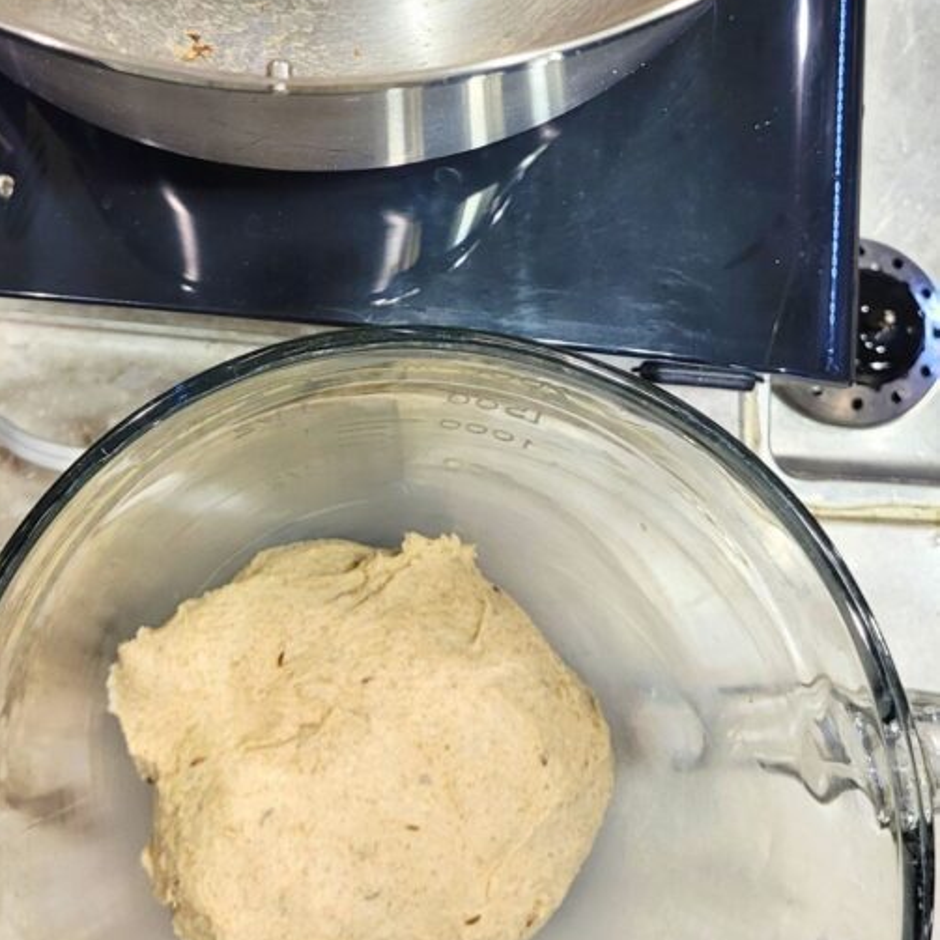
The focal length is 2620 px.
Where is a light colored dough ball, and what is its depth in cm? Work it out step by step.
Location: (361, 774)
Endpoints: (139, 636), (563, 896)
Apparent size = sqrt((563 - 139)^2 + (896 - 636)^2) = 497 px
Real size: about 11.5 cm
Distance = focal length * real size / apparent size = 2620 * 11.5 / 497 = 60.6 cm
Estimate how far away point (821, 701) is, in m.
0.612
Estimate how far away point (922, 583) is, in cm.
69.3
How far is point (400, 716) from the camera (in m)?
0.606
